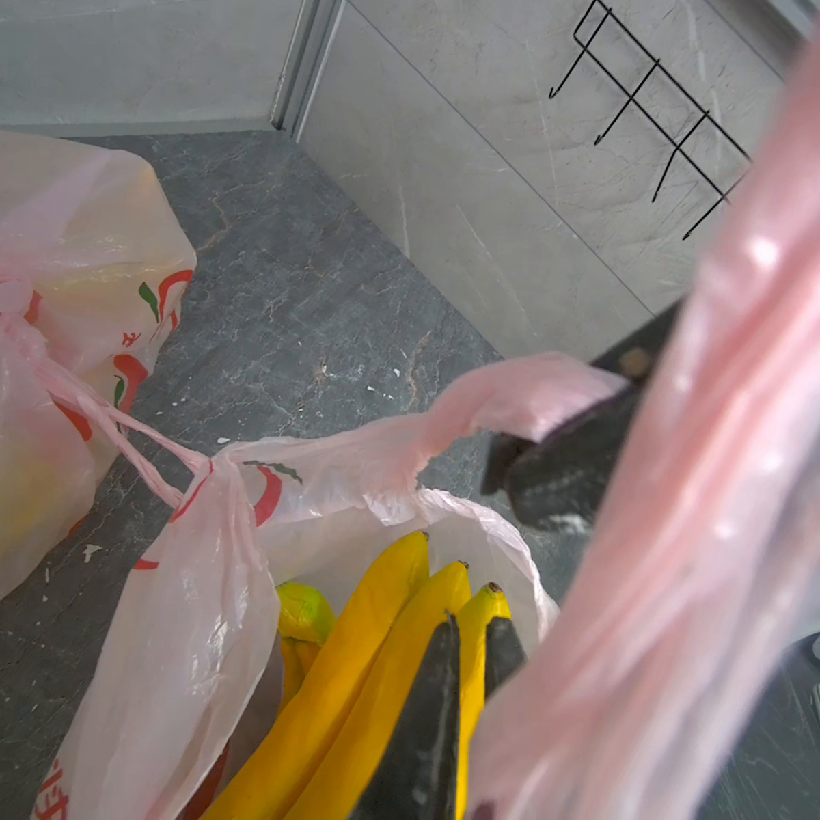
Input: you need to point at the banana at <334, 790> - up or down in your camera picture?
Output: down
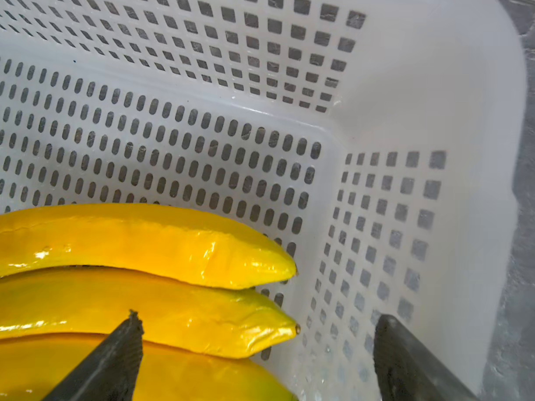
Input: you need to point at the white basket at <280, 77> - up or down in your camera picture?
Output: up
